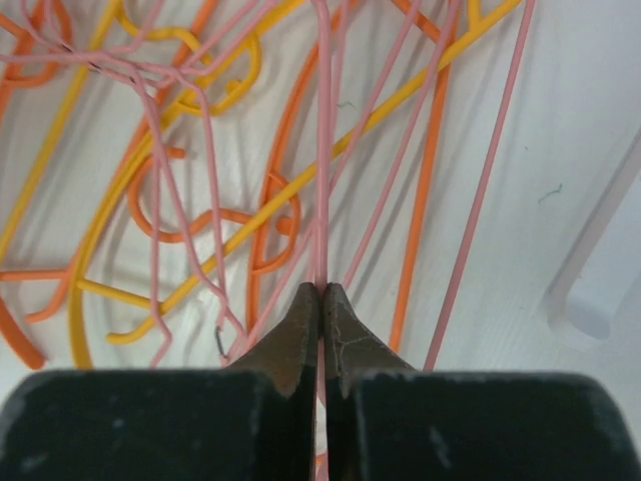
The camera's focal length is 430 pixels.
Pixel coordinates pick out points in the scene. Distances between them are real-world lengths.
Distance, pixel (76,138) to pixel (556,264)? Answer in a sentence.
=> distance from pixel (76,138) to pixel (556,264) is roughly 0.319m
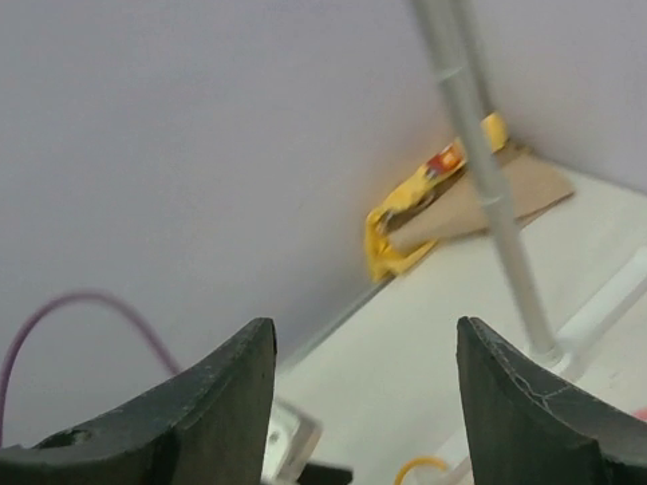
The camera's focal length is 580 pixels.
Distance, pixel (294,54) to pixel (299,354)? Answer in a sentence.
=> distance from pixel (294,54) to pixel (299,354) is roughly 0.400m
